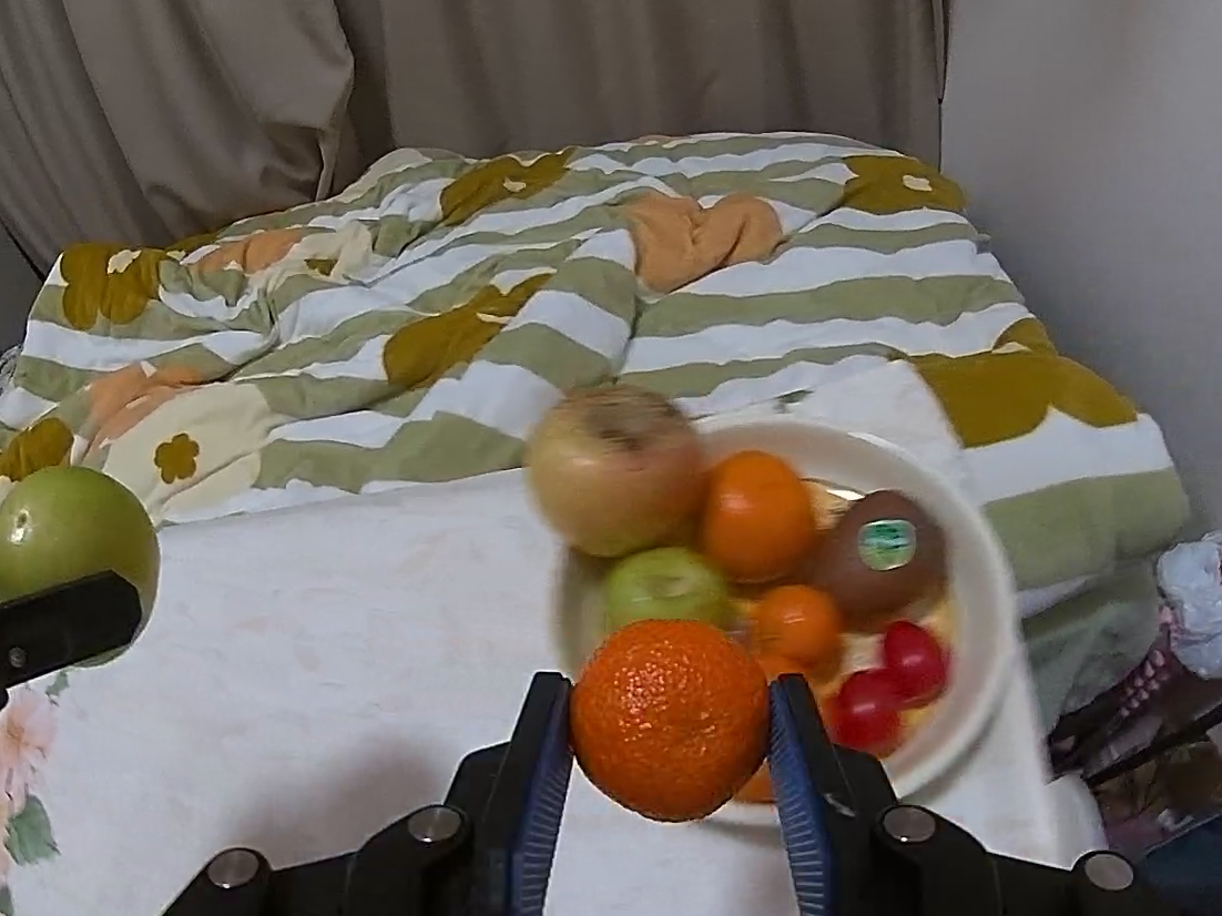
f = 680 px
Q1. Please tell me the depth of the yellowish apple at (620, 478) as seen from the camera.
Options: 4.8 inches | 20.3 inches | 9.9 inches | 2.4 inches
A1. 9.9 inches

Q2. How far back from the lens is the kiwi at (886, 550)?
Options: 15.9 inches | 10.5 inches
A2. 10.5 inches

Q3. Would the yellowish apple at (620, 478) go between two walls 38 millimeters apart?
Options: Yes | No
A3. No

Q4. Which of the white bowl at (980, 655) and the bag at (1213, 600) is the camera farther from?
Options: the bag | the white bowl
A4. the bag

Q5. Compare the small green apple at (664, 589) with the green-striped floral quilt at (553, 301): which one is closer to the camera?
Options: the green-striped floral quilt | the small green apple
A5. the small green apple

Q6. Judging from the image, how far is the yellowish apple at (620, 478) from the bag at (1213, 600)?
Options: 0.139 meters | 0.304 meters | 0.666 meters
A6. 0.666 meters

